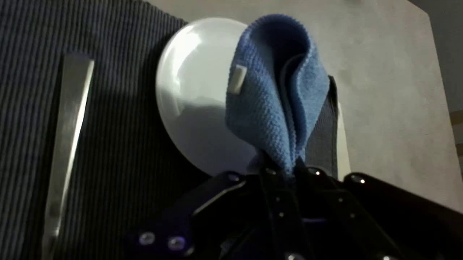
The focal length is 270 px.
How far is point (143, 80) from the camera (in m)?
0.186
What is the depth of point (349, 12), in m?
0.362
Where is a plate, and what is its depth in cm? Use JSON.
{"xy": [193, 67], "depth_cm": 20.2}
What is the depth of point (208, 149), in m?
0.191
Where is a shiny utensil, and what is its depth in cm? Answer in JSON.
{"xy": [77, 64], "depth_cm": 16.3}
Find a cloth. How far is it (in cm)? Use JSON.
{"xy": [272, 112], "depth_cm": 13.3}
